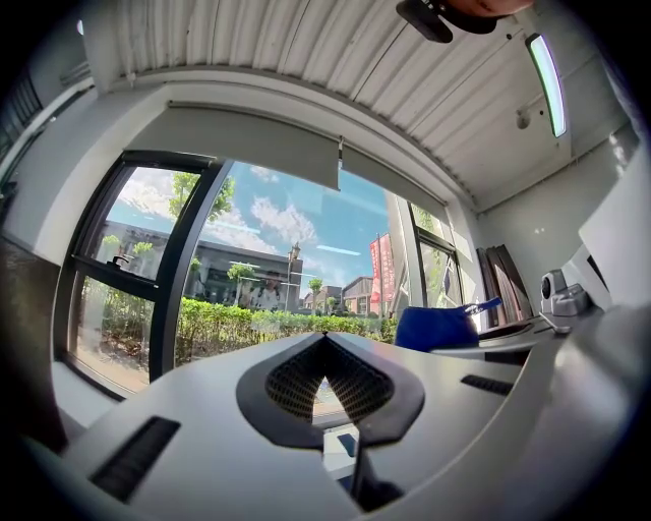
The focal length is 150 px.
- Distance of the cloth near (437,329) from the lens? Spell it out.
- One hundred four millimetres.
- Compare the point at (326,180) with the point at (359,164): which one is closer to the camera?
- The point at (326,180).
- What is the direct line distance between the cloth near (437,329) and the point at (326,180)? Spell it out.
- One thousand ninety-five millimetres.
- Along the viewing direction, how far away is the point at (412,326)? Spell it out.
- One hundred twenty-two millimetres.
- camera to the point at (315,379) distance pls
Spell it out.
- Seventy-four millimetres.
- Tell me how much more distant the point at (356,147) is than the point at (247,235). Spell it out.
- Three hundred ninety-four millimetres.
